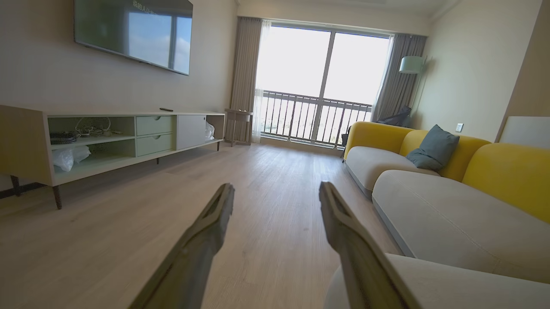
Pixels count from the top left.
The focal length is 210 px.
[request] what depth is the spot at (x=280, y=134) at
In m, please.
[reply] 3.744 m
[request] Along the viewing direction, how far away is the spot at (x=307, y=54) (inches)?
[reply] 135.6 in
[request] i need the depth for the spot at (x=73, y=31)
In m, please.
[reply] 1.177 m
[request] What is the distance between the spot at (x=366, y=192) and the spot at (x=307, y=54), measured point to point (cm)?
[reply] 259.7 cm
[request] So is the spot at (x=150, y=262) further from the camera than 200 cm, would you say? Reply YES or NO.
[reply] NO
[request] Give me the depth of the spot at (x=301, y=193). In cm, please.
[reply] 170.7 cm
